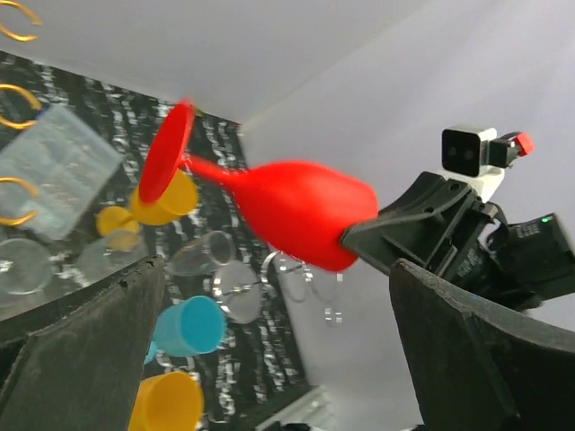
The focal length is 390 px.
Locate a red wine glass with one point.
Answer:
(302,210)

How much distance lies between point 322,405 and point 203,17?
899 millimetres

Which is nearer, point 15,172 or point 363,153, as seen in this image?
point 15,172

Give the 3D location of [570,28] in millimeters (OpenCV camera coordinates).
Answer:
(483, -319, 664)

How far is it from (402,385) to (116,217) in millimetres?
687

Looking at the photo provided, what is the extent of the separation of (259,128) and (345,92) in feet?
0.905

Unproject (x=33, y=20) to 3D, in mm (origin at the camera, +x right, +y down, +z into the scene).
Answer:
(-403, -310, 606)

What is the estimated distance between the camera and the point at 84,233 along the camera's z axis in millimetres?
633

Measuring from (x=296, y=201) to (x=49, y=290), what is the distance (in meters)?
0.466

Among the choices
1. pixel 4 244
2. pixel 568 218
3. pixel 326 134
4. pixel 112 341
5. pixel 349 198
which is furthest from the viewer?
pixel 326 134

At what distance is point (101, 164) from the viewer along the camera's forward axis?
661mm

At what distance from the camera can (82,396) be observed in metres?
0.088

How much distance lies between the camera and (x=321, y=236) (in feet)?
0.964

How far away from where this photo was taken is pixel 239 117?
1.088 metres

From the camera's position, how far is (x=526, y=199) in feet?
2.280

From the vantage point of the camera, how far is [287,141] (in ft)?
3.408

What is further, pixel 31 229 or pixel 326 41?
pixel 326 41

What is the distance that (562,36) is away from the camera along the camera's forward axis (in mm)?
670
